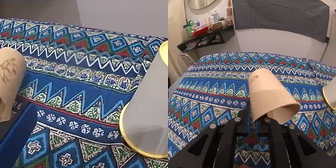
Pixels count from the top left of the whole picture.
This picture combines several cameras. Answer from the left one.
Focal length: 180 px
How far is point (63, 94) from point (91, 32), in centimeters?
They're about 15.3 centimeters apart.
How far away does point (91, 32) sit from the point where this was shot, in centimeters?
I'd estimate 32.8 centimeters.
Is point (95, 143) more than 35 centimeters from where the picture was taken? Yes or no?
no
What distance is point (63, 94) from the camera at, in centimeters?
It's roughly 22.9 centimeters from the lens.
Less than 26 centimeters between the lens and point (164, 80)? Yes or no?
yes
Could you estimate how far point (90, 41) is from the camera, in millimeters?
Depth: 303 millimeters.
